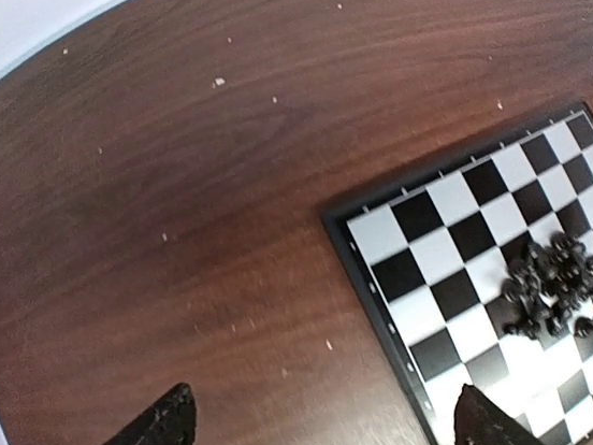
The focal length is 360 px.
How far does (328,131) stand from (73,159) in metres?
0.241

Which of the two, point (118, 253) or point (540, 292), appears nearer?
point (540, 292)

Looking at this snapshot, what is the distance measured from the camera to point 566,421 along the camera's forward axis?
8.14 inches

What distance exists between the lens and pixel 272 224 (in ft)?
0.898

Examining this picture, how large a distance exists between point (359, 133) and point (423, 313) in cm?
14.7

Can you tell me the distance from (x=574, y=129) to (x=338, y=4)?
252mm

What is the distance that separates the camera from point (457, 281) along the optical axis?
23.8 centimetres

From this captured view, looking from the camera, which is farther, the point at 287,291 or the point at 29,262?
the point at 29,262

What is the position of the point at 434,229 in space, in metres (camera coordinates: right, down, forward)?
(0.099, 0.005, 0.246)

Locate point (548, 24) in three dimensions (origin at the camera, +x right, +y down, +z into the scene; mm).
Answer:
(275, -221, 291)

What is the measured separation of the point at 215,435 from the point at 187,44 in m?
0.347

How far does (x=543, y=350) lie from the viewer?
0.726ft

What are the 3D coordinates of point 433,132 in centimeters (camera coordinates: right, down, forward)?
(11.2, -7.4, 27.7)

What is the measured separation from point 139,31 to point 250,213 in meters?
0.239

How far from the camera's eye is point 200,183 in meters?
0.285

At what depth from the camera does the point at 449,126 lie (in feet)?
0.909

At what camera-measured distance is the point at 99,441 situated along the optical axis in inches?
9.90

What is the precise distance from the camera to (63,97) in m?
0.317

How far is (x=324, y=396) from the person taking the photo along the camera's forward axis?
24.7 cm

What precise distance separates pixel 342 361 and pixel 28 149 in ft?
1.214

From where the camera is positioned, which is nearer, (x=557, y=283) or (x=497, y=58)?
(x=557, y=283)
